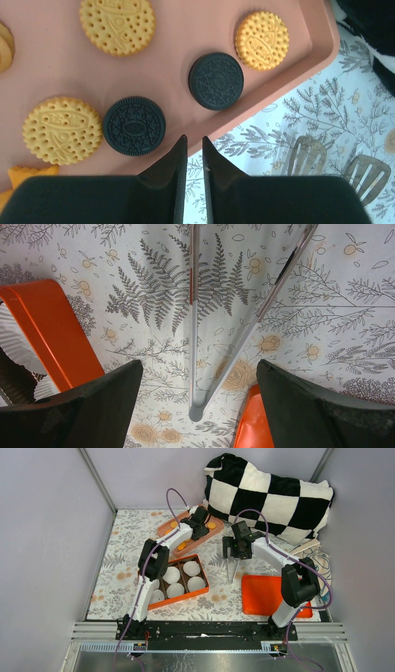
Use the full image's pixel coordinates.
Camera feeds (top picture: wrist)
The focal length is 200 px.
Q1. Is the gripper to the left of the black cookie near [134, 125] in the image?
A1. Nope.

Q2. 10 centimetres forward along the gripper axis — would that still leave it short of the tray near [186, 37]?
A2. Nope.

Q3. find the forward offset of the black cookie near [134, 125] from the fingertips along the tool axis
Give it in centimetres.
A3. 1.2 centimetres.

